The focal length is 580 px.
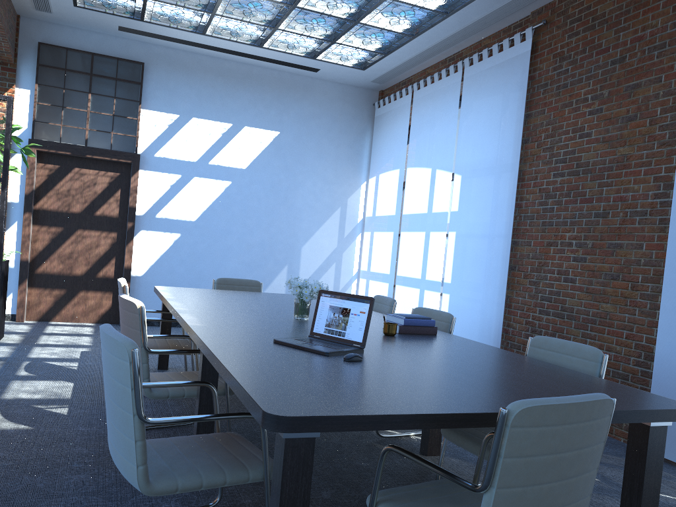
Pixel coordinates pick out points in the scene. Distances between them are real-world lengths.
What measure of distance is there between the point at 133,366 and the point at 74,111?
699 centimetres

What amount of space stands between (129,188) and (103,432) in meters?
5.26

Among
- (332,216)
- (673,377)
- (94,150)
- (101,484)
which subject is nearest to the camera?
(101,484)

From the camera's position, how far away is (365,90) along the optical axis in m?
9.48

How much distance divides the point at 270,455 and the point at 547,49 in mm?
4754

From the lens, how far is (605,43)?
16.9ft

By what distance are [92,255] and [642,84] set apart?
6.97m

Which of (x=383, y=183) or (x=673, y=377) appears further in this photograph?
(x=383, y=183)

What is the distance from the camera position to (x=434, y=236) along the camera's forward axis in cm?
748

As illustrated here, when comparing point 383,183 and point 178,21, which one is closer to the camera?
point 178,21

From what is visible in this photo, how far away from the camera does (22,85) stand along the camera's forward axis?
7.70m

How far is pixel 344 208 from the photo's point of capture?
9.48 meters

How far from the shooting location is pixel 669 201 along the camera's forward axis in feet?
14.6

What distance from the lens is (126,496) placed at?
114 inches

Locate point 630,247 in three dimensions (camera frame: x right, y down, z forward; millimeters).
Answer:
(2376, -236, 4758)

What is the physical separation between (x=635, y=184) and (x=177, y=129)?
6.16m

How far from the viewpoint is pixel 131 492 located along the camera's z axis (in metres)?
2.95

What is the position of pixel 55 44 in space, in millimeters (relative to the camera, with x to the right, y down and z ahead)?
(-3769, -3102, 7811)

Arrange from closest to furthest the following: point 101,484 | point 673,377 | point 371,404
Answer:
point 371,404 < point 101,484 < point 673,377

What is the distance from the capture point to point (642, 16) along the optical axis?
481 cm

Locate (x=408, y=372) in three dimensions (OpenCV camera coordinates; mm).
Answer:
(305, 416, 2538)

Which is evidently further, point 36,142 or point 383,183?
point 383,183

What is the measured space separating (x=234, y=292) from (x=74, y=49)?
444cm
